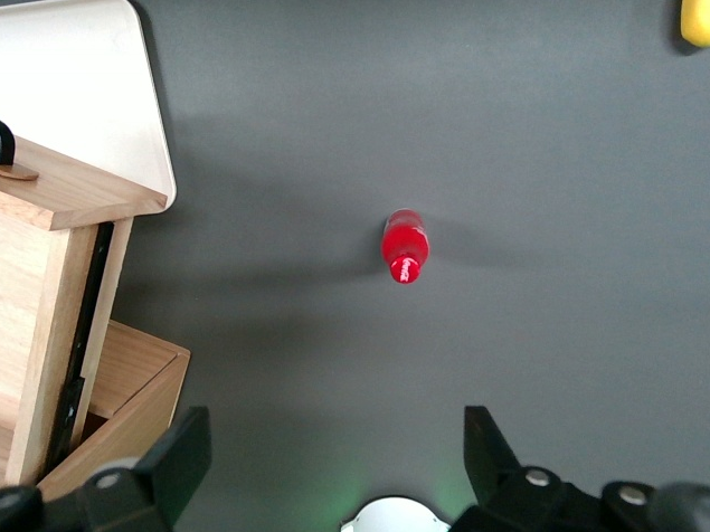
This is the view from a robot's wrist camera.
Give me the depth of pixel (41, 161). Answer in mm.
377mm
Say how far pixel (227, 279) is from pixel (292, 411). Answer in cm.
23cm
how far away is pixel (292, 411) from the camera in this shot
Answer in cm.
68cm
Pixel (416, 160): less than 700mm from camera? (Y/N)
Y
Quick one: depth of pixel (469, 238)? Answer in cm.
57cm
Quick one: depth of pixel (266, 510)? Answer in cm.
74cm
